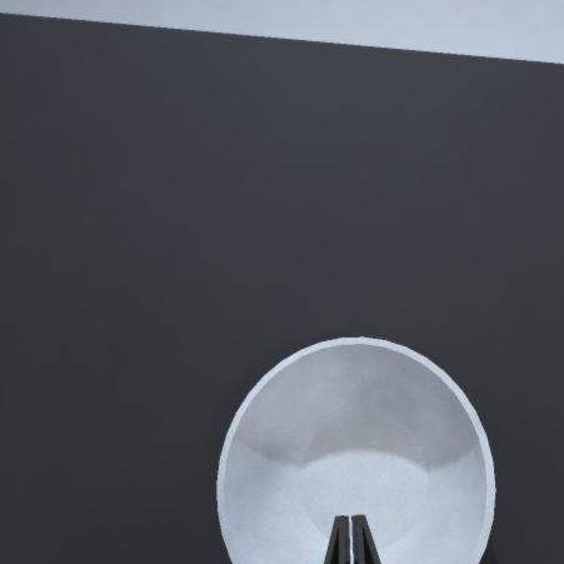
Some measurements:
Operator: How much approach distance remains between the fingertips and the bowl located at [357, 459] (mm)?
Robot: Approx. 86 millimeters.
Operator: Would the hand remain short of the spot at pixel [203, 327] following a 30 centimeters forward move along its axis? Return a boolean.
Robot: False
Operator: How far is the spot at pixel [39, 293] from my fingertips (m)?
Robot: Approx. 0.260 meters.
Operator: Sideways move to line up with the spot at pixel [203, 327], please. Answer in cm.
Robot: Left by 7.6 centimeters.
